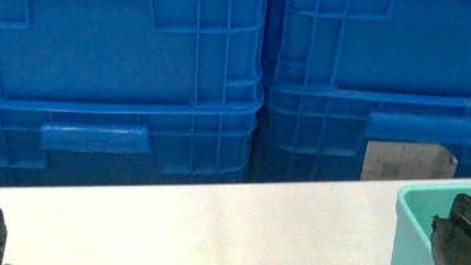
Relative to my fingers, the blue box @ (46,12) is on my left.
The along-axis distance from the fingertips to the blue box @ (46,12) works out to 35.2 centimeters.
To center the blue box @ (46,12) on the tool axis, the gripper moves 12.1 centimeters left and 10.6 centimeters down.
